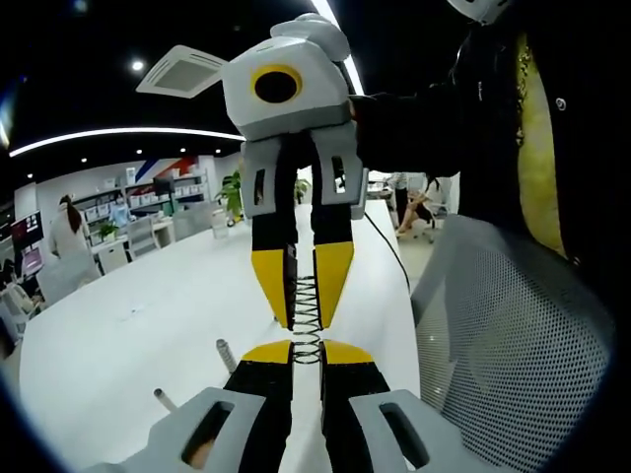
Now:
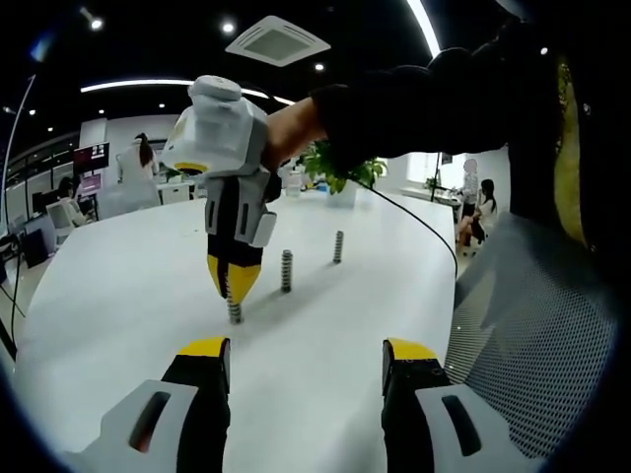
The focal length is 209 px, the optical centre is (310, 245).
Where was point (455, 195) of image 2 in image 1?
[386, 185]
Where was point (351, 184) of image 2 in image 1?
hidden
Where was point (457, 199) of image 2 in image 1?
[388, 188]
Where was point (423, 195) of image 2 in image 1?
hidden
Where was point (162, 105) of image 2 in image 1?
[84, 160]
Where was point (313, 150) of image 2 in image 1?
[230, 186]
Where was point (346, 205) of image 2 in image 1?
hidden
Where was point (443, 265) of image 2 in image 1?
[392, 282]
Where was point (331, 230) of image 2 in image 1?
hidden
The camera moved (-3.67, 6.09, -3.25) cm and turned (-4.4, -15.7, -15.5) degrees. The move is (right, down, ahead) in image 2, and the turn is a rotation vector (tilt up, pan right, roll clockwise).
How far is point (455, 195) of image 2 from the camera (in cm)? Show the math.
Same point in image 1: (386, 185)
Lens distortion: too large to triangulate
Depth ~ 273.5 cm
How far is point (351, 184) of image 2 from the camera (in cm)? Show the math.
Same point in image 1: hidden, so can't triangulate
Depth ~ 91.0 cm
